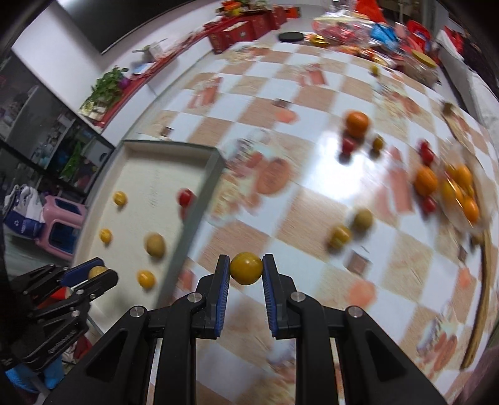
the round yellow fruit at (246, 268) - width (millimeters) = 21
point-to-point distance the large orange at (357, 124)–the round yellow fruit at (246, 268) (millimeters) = 213
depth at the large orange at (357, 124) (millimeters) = 189
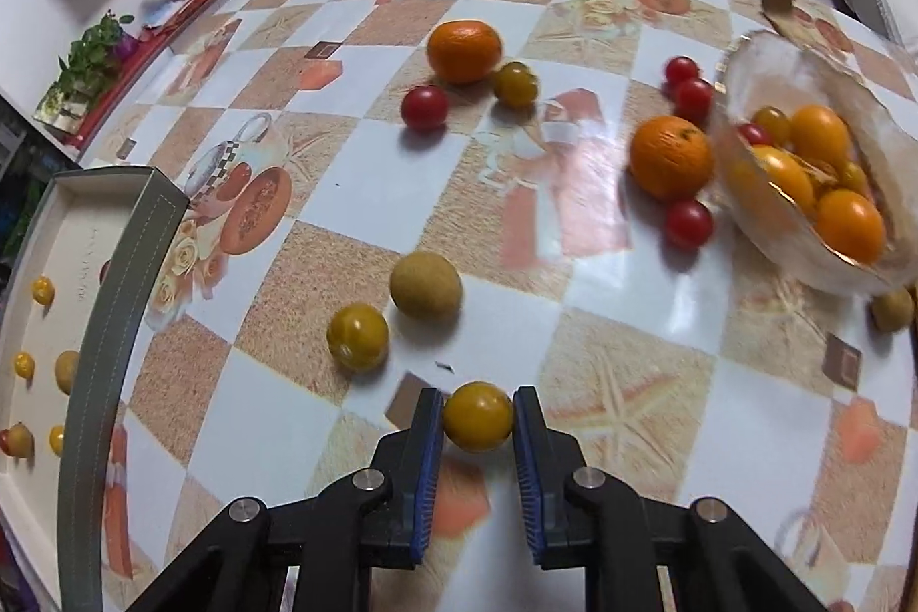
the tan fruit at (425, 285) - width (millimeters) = 27
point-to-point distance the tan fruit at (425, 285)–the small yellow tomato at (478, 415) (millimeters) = 49
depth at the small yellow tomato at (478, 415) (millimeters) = 111
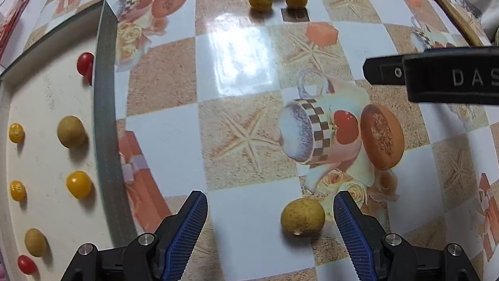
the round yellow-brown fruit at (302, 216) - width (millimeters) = 27
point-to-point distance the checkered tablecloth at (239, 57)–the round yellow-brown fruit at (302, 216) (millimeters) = 130
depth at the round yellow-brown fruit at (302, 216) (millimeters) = 125
